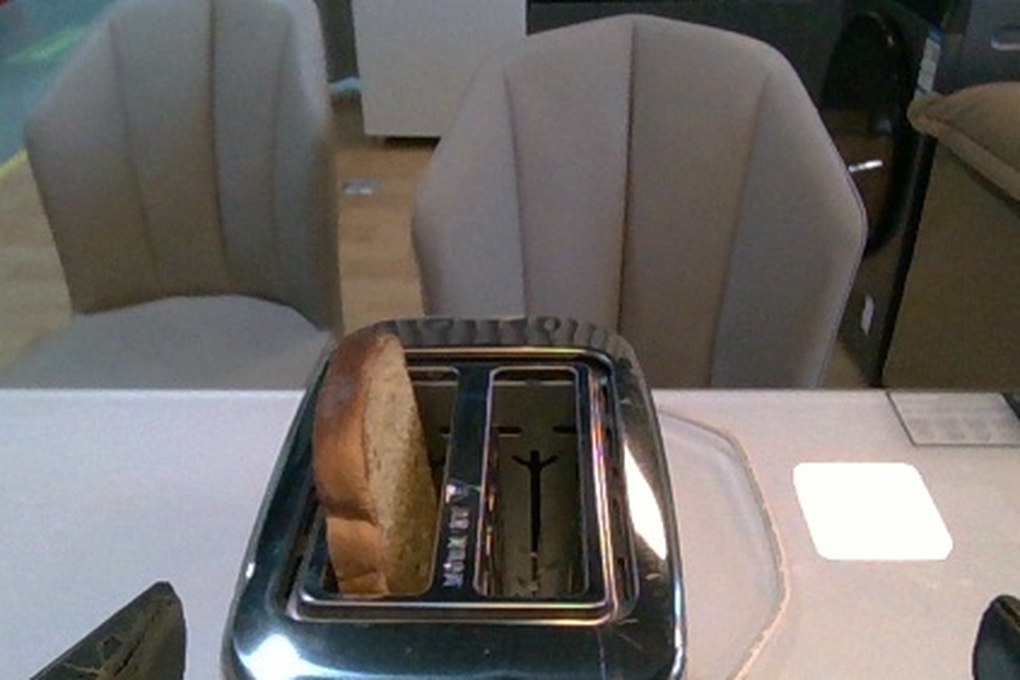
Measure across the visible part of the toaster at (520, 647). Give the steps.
Actual size ~ 14.2 cm
Edge pixels: (225, 647), (686, 647)
Size in the image = 686 - 225 = 461 px
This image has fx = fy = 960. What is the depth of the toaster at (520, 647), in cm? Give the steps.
Distance from the camera = focal length * actual size / size in the image = 960 * 14.2 / 461 = 29.6 cm
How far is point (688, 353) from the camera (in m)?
1.183
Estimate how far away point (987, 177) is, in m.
1.500
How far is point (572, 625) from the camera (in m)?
0.300
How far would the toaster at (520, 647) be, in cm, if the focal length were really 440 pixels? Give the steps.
Distance from the camera = focal length * actual size / size in the image = 440 * 14.2 / 461 = 13.6 cm
